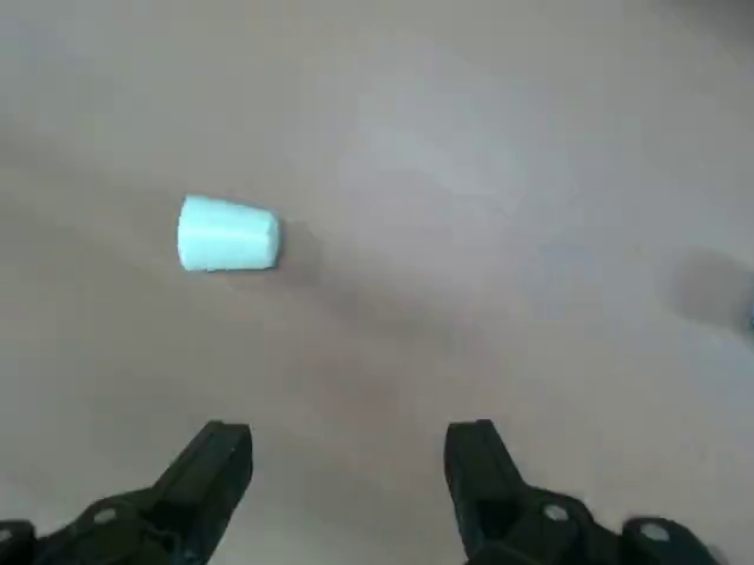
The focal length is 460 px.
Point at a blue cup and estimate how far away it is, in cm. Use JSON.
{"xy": [224, 236], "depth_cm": 43.3}
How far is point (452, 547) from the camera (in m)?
0.539
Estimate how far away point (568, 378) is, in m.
0.501
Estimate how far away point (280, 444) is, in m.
0.529
